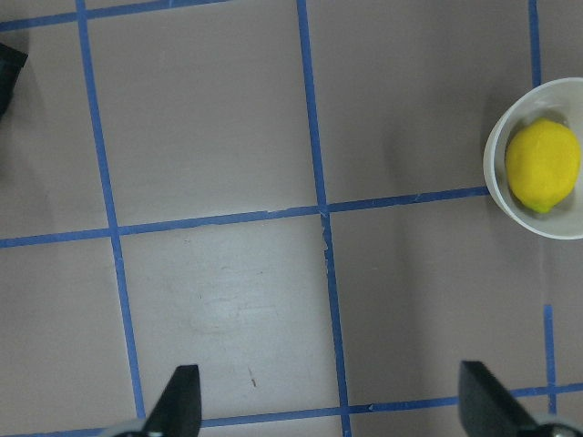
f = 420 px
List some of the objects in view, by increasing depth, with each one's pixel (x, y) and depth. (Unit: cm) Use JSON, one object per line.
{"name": "yellow fruit", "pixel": [543, 158], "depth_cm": 40.7}
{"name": "white bowl", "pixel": [561, 100], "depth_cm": 43.5}
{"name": "black plastic object", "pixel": [12, 61], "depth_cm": 45.6}

